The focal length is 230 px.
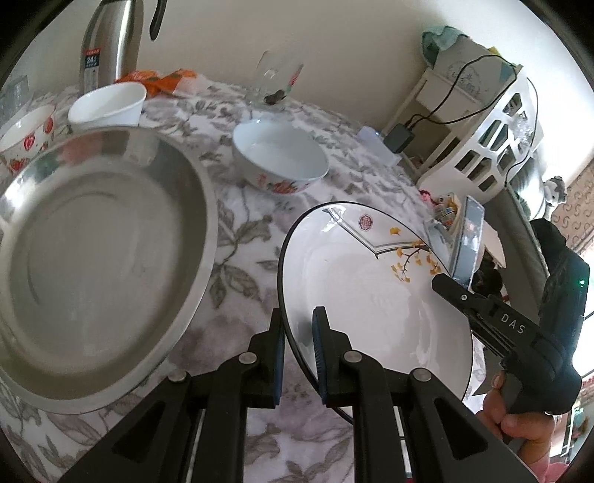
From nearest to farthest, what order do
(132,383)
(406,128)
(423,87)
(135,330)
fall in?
1. (132,383)
2. (135,330)
3. (406,128)
4. (423,87)

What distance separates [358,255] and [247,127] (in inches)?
7.49

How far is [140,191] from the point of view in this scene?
0.16m

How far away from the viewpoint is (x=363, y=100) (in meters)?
0.53

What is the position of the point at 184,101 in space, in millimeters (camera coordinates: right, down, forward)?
(-192, -266, 293)

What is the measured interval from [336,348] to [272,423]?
4.31 inches

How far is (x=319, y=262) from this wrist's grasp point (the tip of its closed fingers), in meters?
0.05

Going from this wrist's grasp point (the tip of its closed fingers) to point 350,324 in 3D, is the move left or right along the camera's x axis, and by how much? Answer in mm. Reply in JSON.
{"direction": "right", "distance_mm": 39}

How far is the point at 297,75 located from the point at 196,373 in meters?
0.47

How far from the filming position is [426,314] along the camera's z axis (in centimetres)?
18.3

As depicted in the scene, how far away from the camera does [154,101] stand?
269 millimetres

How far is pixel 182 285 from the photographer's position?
0.12m

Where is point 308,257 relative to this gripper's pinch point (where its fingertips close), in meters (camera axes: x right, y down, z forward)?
(0.009, -0.034, 0.031)

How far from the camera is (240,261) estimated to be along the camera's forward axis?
0.20m

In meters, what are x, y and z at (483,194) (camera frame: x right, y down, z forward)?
(0.635, -0.205, 0.557)

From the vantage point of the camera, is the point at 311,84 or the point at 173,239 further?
the point at 311,84

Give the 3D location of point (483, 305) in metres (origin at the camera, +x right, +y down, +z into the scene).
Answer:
(0.141, 0.037, 0.126)

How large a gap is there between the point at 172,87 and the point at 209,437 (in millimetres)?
449

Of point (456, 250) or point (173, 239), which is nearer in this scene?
point (173, 239)

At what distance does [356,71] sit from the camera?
0.45 metres

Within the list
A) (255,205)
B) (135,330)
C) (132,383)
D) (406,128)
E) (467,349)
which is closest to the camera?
(132,383)

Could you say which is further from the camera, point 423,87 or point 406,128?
point 423,87

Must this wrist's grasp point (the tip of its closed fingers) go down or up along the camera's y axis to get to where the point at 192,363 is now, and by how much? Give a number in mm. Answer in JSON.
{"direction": "down", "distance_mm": 44}

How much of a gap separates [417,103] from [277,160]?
0.58 metres

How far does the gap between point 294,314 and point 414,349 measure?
118mm

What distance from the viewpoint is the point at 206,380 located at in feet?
0.23

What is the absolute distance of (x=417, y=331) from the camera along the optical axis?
17.4cm
